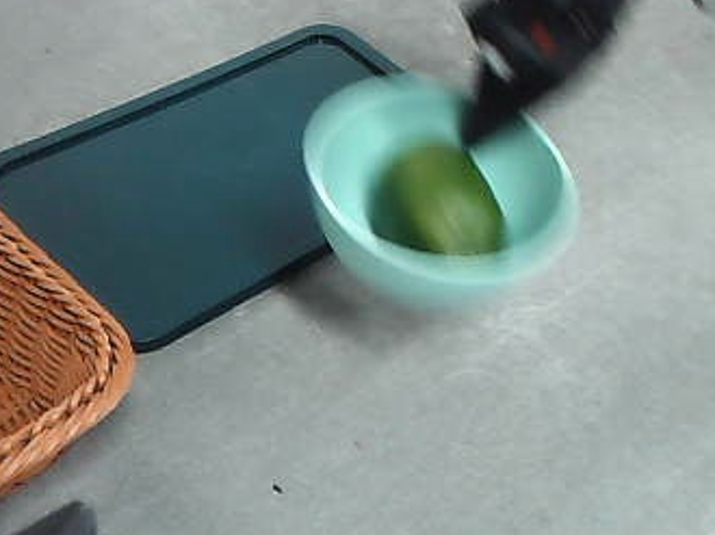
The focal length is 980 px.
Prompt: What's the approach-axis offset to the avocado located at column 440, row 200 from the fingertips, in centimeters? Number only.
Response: 36.0

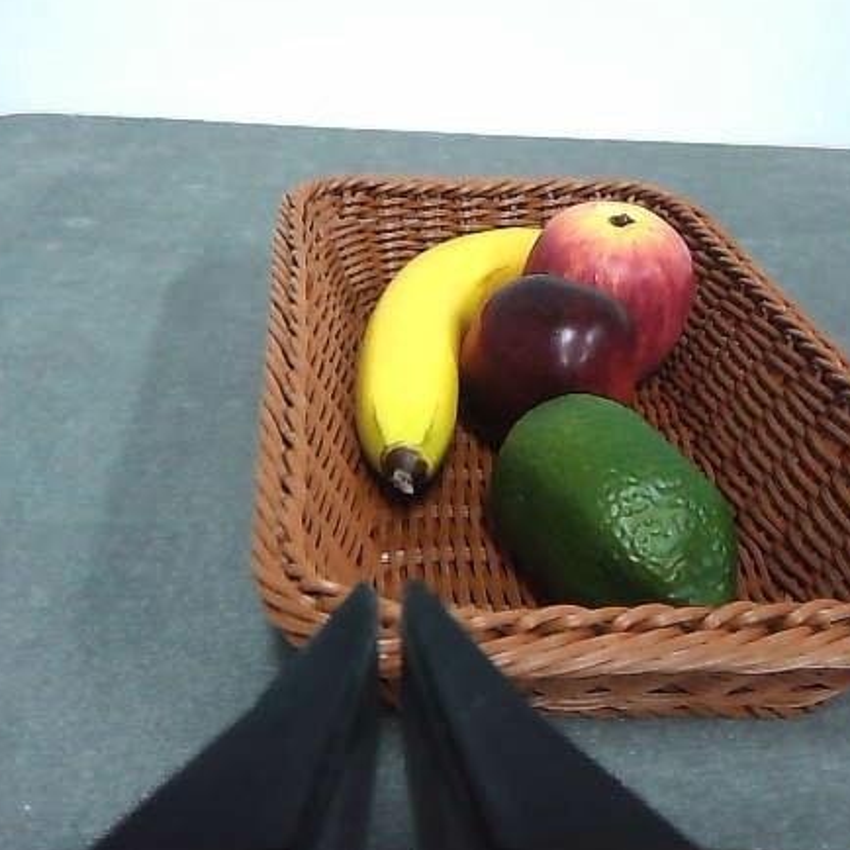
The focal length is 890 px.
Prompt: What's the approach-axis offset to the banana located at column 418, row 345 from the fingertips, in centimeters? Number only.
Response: 20.2

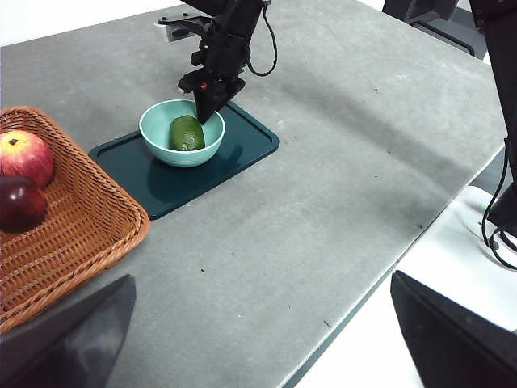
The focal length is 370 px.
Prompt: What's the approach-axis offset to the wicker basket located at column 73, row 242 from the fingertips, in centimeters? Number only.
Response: 28.6

